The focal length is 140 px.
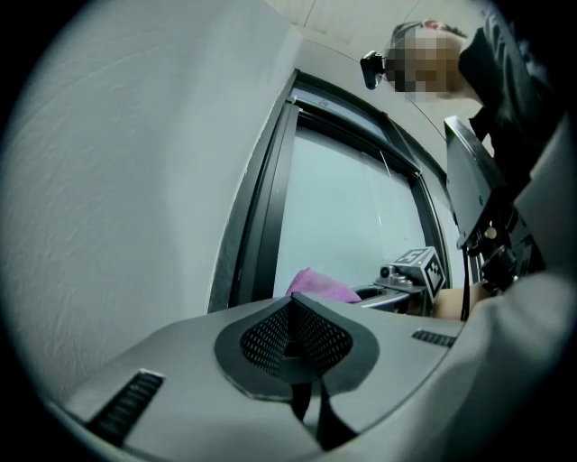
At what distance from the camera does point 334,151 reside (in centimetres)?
52.4

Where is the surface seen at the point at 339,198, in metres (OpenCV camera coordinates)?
(0.166, -0.110, 0.435)

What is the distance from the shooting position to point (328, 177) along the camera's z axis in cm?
45.4

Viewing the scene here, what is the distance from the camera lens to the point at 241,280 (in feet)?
0.742

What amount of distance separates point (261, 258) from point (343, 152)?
58.8cm

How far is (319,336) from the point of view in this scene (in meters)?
0.073

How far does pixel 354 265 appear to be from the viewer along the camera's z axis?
36.5cm

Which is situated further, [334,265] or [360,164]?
[360,164]

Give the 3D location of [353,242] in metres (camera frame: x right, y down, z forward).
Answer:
(0.194, 0.035, 0.391)

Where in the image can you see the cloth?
(323, 285)

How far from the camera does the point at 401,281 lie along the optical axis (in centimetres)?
15.9

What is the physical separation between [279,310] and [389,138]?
1430mm

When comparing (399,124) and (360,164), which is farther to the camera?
(399,124)

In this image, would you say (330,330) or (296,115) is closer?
(330,330)

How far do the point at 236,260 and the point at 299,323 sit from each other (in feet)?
0.526

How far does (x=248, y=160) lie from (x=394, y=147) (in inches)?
29.81

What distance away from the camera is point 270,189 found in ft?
0.961

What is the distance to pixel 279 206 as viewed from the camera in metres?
0.284
